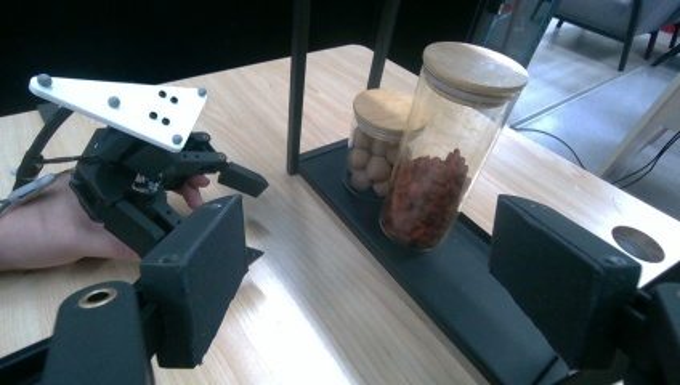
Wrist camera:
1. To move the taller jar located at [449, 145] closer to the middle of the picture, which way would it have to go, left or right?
left
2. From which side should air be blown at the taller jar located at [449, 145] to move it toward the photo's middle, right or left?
right
